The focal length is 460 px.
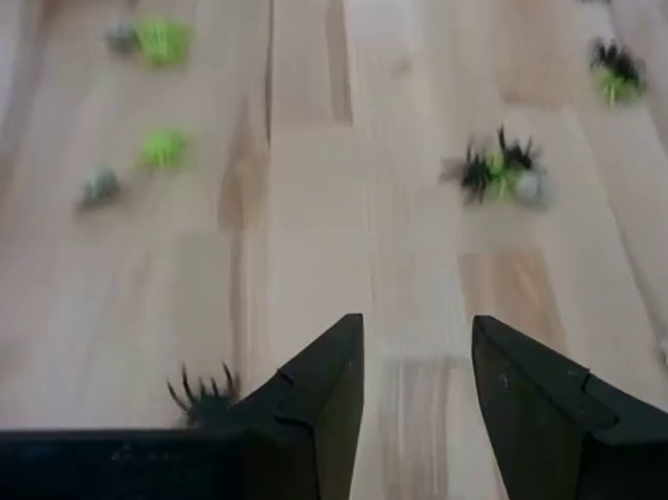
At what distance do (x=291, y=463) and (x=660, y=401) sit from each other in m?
0.20

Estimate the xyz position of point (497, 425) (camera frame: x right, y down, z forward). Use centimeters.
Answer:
(3.2, 3.4, 8.6)

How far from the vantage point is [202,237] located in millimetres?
216

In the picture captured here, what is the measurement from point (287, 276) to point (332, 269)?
0.067 feet

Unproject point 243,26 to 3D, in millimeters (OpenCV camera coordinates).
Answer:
(-53, -133, 279)

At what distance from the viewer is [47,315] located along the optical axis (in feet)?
0.65

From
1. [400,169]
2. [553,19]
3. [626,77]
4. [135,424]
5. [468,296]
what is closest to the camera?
[135,424]

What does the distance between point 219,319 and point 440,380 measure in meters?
0.10

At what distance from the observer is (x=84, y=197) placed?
22.4 centimetres

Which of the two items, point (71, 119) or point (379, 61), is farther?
point (379, 61)

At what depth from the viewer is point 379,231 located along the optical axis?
0.22m

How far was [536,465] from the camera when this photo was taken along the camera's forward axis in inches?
2.76

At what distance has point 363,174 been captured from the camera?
0.763 ft

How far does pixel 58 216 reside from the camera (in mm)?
220

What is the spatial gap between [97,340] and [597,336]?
0.701ft

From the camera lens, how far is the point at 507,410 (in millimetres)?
81

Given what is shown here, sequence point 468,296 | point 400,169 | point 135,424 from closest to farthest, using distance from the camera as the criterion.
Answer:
point 135,424
point 468,296
point 400,169

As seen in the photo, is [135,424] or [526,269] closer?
[135,424]

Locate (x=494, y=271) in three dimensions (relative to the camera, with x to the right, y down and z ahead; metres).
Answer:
(0.075, 0.010, 0.209)

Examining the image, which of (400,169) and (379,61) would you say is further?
(379,61)

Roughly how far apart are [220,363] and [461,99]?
189mm

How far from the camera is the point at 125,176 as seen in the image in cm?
23.0

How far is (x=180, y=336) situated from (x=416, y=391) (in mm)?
99
